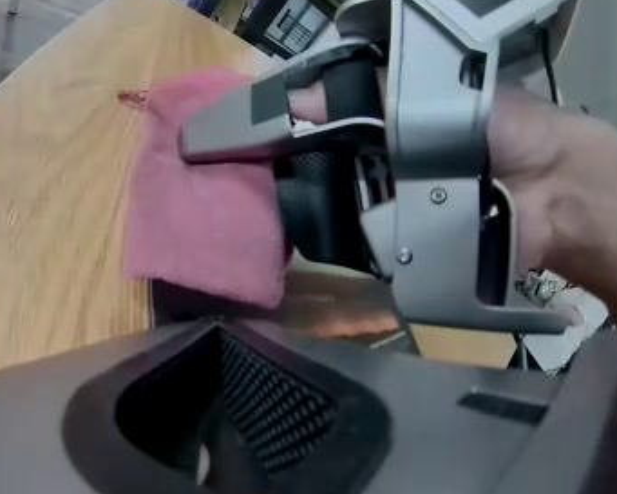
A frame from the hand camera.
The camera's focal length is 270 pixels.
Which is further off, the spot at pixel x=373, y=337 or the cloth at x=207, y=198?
The spot at pixel x=373, y=337
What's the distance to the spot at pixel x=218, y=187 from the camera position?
Roughly 12.9 centimeters
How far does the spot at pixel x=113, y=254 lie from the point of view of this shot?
Roughly 9.6 centimeters
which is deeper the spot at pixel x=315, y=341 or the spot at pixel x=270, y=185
The spot at pixel x=270, y=185
